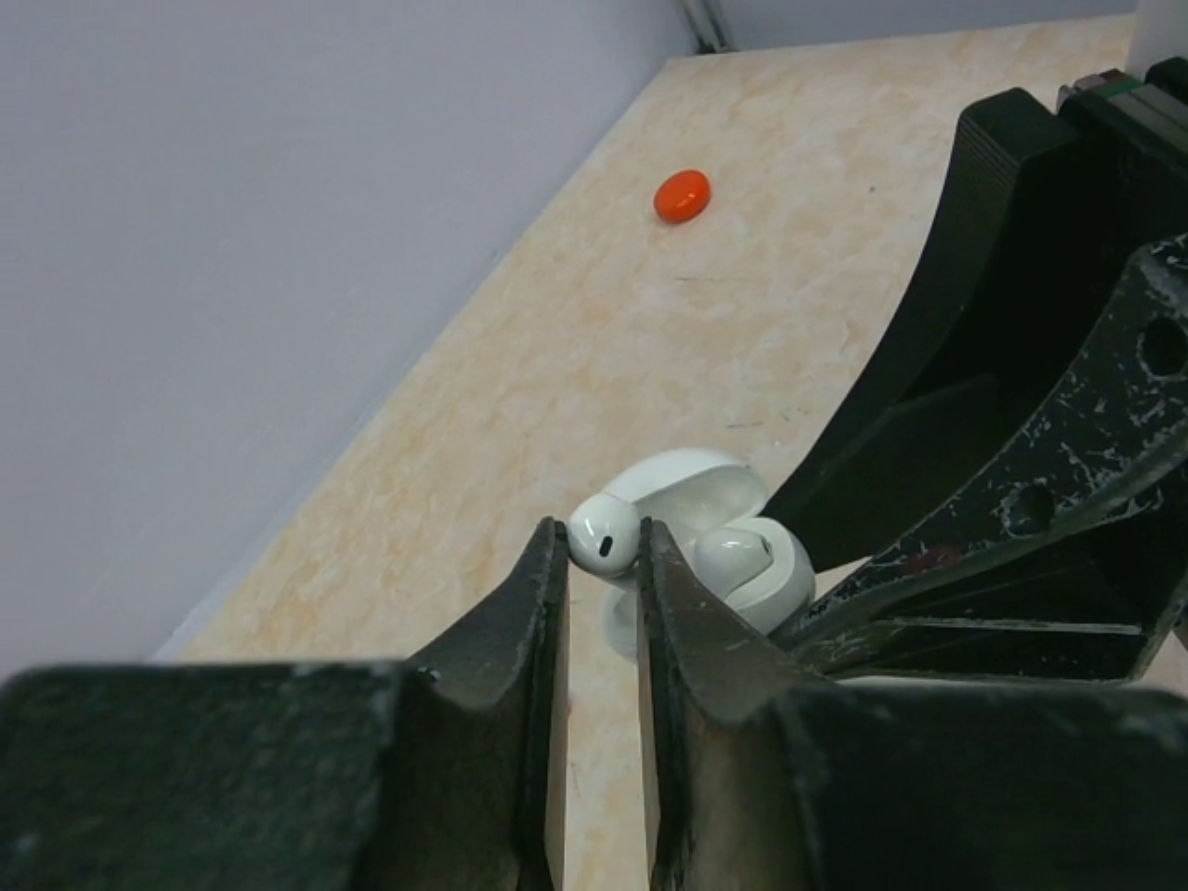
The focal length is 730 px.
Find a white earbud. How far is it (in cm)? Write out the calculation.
Pixel: (604, 528)
Opposite edges: (604, 492), (604, 576)
Size in the image = 576 - 492 = 84 px
Real size ~ 1.6 cm
Distance from the camera = focal length * real size / size in the image = 730 * 1.6 / 84 = 13.9 cm
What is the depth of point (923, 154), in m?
0.500
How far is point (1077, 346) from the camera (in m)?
0.139
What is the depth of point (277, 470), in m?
0.665
